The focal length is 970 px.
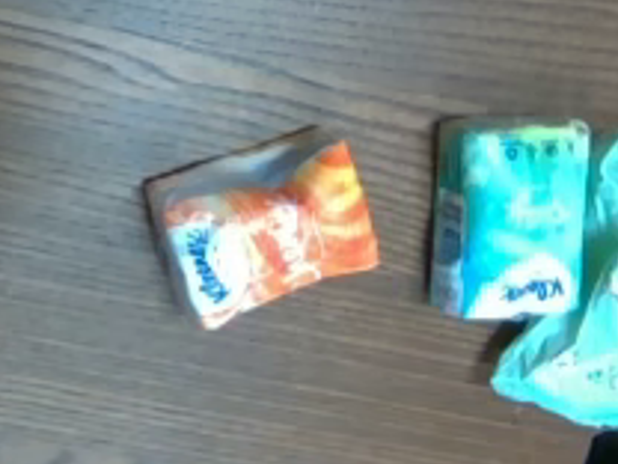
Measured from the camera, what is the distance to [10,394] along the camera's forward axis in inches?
14.27

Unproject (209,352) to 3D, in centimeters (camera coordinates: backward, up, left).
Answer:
(-38.6, -4.7, 4.0)

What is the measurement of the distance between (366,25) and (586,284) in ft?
0.425

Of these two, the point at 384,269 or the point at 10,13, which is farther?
the point at 384,269

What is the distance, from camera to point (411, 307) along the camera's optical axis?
0.411m

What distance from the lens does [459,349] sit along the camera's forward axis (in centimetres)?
42.3

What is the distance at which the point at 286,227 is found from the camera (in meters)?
0.349

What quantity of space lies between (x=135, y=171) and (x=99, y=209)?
0.78 inches

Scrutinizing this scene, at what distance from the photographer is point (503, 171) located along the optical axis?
1.243ft

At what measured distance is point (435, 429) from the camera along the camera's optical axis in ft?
1.403

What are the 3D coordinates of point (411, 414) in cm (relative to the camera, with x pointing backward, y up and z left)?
(-42.2, -7.4, -3.9)

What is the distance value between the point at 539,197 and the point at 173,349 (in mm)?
149

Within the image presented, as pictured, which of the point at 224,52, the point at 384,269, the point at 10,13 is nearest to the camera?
the point at 10,13

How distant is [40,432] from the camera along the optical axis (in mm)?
370

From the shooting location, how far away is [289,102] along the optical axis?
375 millimetres

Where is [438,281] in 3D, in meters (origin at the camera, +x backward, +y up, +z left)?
(-0.404, -0.018, -0.048)

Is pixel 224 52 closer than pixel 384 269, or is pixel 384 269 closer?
pixel 224 52

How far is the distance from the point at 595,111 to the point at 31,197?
231 millimetres

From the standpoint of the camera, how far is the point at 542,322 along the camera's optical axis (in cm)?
41.0

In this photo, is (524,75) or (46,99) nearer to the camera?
(46,99)

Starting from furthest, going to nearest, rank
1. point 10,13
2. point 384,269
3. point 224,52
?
point 384,269
point 224,52
point 10,13

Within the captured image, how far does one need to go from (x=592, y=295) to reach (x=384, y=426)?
97 millimetres

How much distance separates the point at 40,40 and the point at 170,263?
0.099m
